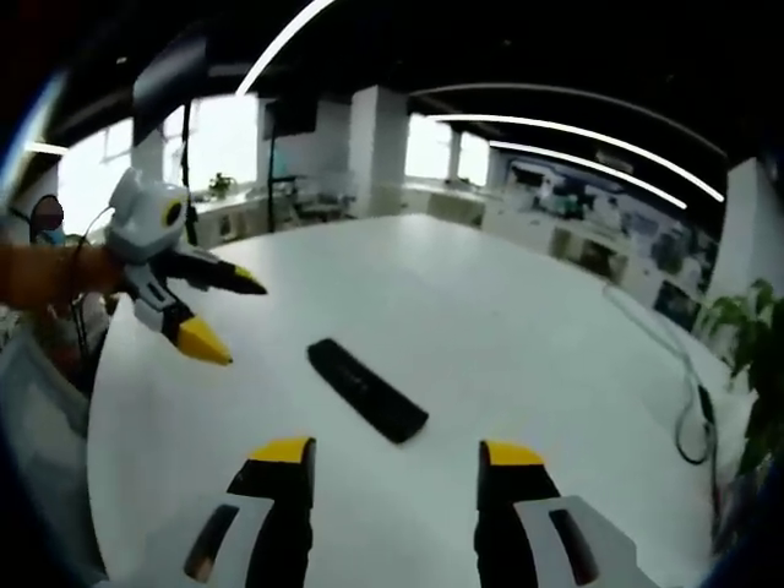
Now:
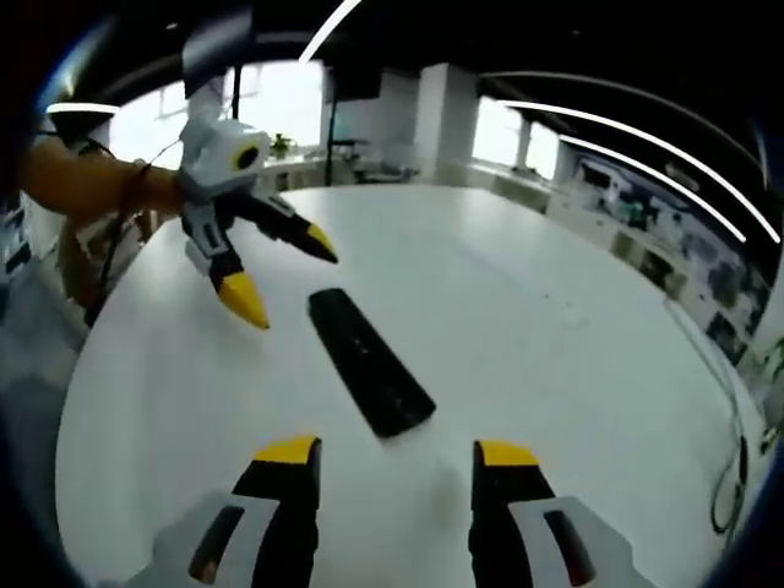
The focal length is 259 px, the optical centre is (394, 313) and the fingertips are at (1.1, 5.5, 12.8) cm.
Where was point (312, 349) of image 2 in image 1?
[307, 381]
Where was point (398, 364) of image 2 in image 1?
[390, 390]
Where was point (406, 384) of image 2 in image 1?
[399, 401]
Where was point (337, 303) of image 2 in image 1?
[330, 351]
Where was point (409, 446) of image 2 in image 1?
[413, 448]
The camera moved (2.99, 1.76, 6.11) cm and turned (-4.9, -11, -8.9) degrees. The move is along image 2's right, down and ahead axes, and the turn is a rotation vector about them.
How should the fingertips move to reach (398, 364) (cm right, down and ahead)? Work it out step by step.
Match in image 1: (390, 390)
Lens distortion: small
Corrected for the turn = (390, 390) rotated by (4.9, 11, 8.9) degrees = (429, 370)
Shift in x = 429 - 398 = 31 px
Pixels from centre = 429 - 394 = 35 px
Depth = (focal length * move right - pixels from centre * move ahead) / shift = (259 * 2.99 - 35 * 6.11) / 31 = (774.41 - 213.85) / 31 = 560.56 / 31 = 18.1 cm
Right of the camera = (x - centre x) * depth / focal length = (398 - 394) * 18.1 / 259 = 0.3 cm
Down from the camera = (y - centre y) * depth / focal length = (364 - 313) * 18.1 / 259 = 3.6 cm
From the fingertips = (right, down, depth) - fingertips = (0.3, 3.6, 18.1) - (1.1, 5.5, 12.8) = (-0.8, -1.9, 5.3) cm
Is that point where the fingertips would close? no
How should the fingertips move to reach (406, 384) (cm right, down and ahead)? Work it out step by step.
Match in image 1: (399, 401)
Lens distortion: small
Corrected for the turn = (399, 401) rotated by (4.9, 11, 8.9) degrees = (437, 382)
Shift in x = 437 - 406 = 31 px
Pixels from centre = 437 - 394 = 43 px
Depth = (focal length * move right - pixels from centre * move ahead) / shift = (259 * 2.99 - 43 * 6.11) / 31 = (774.41 - 262.73) / 31 = 511.68 / 31 = 16.5 cm
Right of the camera: about 0.8 cm
Down from the camera: about 4.7 cm
From the fingertips = (right, down, depth) - fingertips = (0.8, 4.7, 16.5) - (1.1, 5.5, 12.8) = (-0.3, -0.8, 3.7) cm
Is that point where the fingertips would close? no
